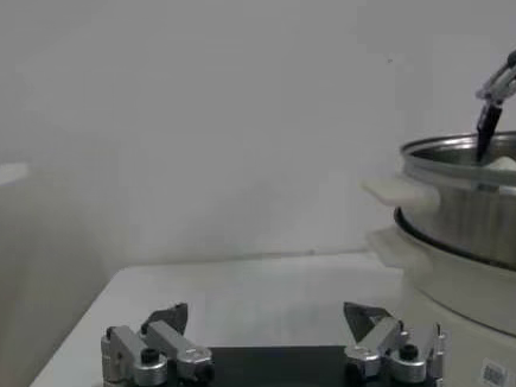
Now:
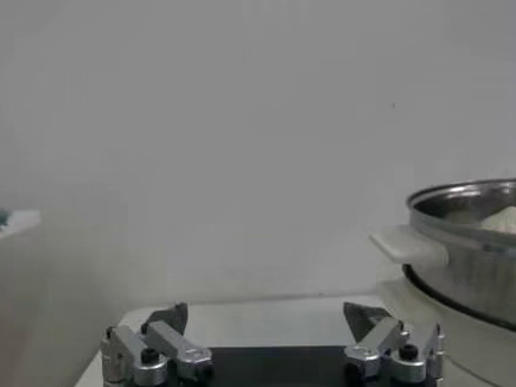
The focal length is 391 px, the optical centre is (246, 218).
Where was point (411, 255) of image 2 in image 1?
[402, 198]
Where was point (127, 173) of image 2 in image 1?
[116, 128]
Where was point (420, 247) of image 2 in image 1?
[412, 190]
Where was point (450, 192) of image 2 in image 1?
[443, 145]
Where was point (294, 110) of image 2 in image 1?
[288, 64]
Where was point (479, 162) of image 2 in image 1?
[473, 120]
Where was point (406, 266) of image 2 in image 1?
[397, 212]
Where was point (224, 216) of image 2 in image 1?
[216, 173]
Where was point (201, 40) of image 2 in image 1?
out of view
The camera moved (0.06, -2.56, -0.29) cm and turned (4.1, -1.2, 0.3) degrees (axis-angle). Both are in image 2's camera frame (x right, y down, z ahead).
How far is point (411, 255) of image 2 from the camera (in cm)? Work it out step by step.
In image 1: (402, 198)
Lens distortion: small
Without the rotation = (402, 198) rotated by (-4.1, 1.2, -0.3) degrees = (411, 225)
Parallax in y = 225 - 255 = -30 px
Pixels from centre = 225 - 218 = 7 px
Depth = (focal length * move down - pixels from centre * move ahead) / parallax = (391 * (-2.56) - 7 * (-0.29)) / (-30) = (-1000.96 - (-2.03)) / (-30) = -998.93 / (-30) = 33.3 cm
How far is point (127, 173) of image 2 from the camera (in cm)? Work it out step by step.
In image 1: (116, 128)
Lens distortion: small
Without the rotation = (116, 128) rotated by (-4.1, 1.2, -0.3) degrees = (126, 158)
Parallax in y = 158 - 173 = -15 px
Pixels from centre = 158 - 218 = -60 px
Depth = (focal length * move down - pixels from centre * move ahead) / parallax = (391 * (-2.56) - (-60) * (-0.29)) / (-15) = (-1000.96 - 17.4) / (-15) = -1018.36 / (-15) = 67.9 cm
